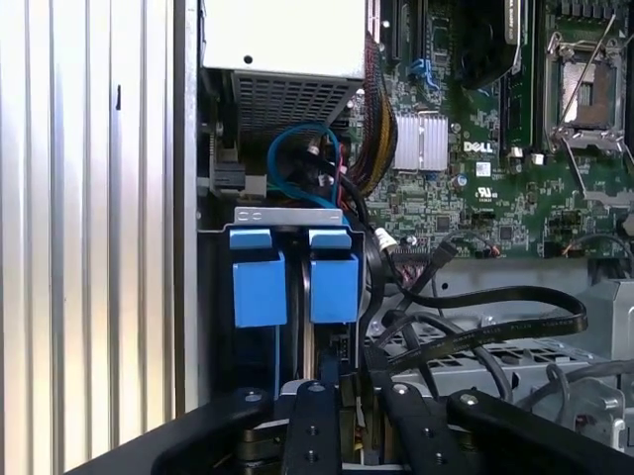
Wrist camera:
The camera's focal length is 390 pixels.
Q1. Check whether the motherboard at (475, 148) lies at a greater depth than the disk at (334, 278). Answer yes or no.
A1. Yes

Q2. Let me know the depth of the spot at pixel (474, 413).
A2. Around 9.9cm

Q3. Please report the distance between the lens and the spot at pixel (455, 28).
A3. Around 31.0cm

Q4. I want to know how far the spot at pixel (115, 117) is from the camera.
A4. Around 29.0cm

